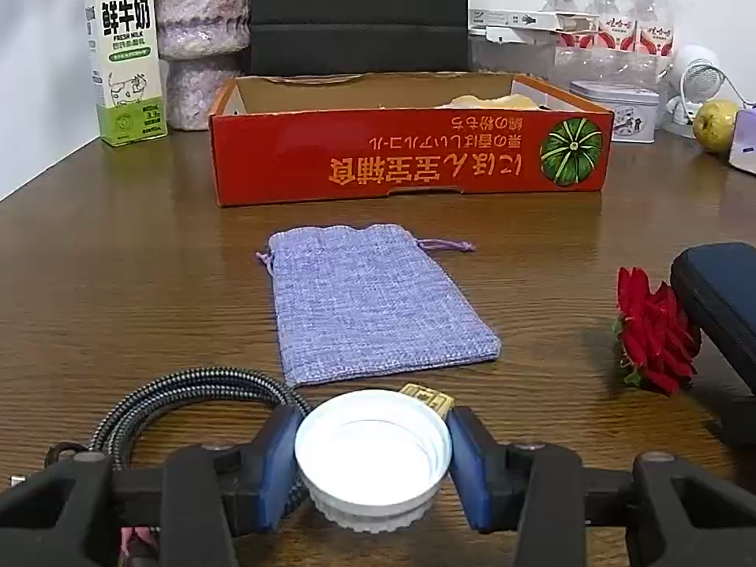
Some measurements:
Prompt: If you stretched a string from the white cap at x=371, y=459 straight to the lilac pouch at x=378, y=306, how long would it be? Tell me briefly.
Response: My estimate is 171 millimetres.

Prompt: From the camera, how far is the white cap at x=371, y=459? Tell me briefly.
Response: Roughly 128 millimetres from the viewpoint.

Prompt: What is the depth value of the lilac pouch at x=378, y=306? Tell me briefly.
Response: 297 millimetres, roughly.

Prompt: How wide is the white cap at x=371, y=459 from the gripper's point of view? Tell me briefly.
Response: I'd say 35 millimetres.

